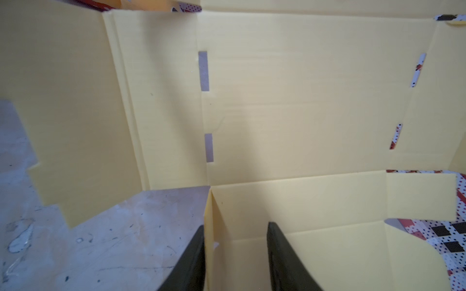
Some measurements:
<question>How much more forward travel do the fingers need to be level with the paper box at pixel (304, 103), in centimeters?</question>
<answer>Roughly 4.4 cm</answer>
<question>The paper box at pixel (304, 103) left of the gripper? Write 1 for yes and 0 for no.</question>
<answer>0</answer>
